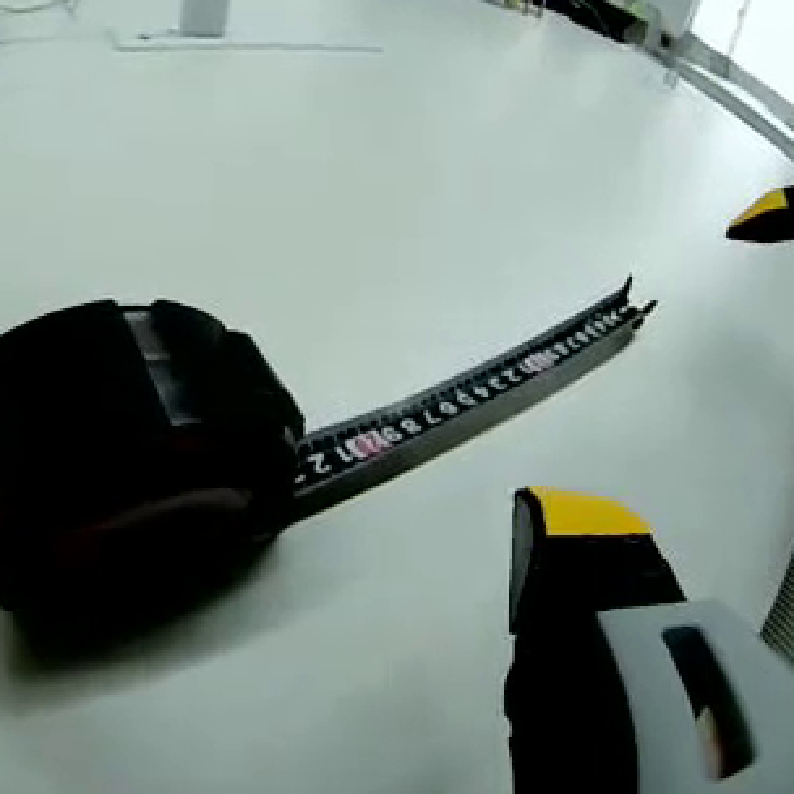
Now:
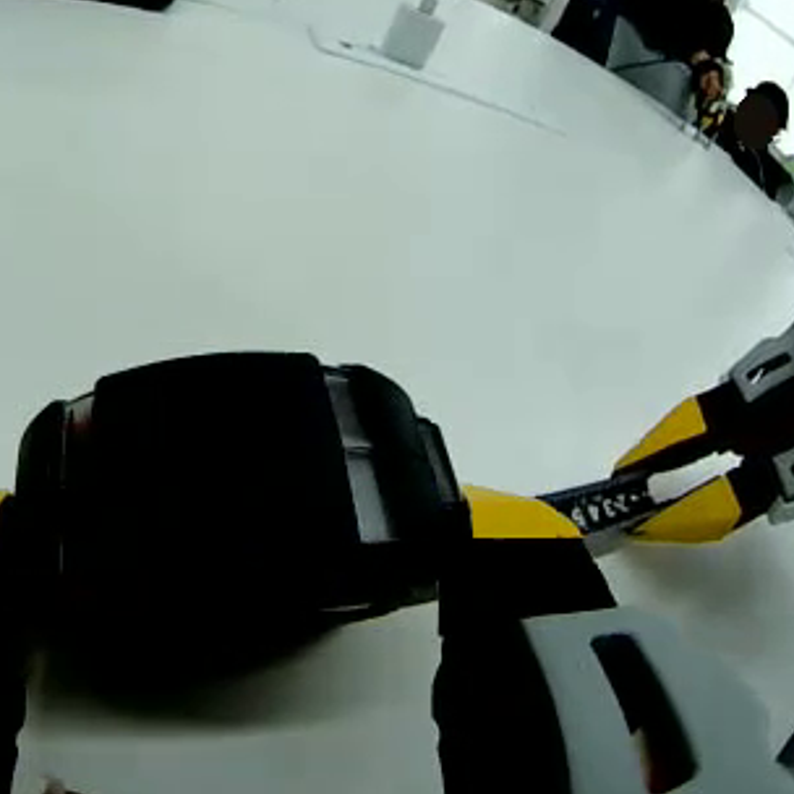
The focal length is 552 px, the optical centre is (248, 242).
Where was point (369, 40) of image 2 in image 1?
[166, 25]
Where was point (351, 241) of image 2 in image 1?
[182, 210]
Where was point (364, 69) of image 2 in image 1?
[168, 53]
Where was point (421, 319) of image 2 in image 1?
[264, 256]
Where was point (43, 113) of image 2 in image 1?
out of view
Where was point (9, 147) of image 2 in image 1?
out of view
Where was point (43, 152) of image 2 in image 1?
out of view
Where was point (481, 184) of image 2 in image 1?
[300, 120]
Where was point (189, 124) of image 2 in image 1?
[13, 156]
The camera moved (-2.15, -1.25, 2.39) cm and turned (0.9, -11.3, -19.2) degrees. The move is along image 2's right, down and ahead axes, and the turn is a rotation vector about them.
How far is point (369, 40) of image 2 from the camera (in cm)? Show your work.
Same point in image 1: (166, 25)
Lens distortion: too large to triangulate
Estimated depth ≈ 51.1 cm
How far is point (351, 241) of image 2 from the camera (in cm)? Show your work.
Same point in image 1: (182, 210)
Lens distortion: small
Corrected for the turn = (182, 210) rotated by (-0.9, 11.3, 19.2) degrees = (302, 217)
Parallax in x = 302 − 351 = -49 px
Pixels from centre = 302 − 248 = 54 px
Depth = (focal length × move right − pixels from centre × move ahead) ÷ parallax = (552 × (-2.15) − 54 × 2.39) ÷ (-49) = (-1186.8 − 129.06) ÷ (-49) = -1315.86 ÷ (-49) = 26.9 cm
